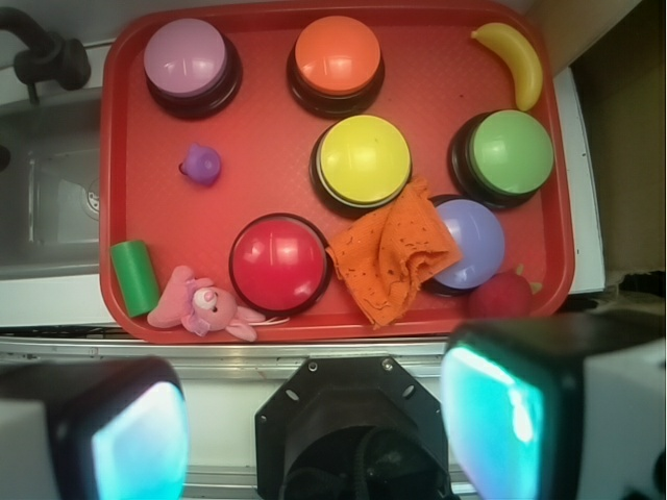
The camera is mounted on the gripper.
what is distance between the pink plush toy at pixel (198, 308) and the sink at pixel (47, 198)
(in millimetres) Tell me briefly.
roughly 191 millimeters
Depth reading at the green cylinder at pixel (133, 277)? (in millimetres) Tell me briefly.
Somewhere near 273 millimeters.
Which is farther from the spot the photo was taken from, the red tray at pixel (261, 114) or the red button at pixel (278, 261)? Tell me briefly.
The farther one is the red tray.
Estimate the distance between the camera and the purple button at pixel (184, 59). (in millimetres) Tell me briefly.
Roughly 278 millimeters from the viewpoint.
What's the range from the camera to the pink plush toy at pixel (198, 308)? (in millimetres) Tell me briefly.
266 millimeters.
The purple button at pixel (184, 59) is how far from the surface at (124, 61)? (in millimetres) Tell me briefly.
Somewhere around 75 millimeters.
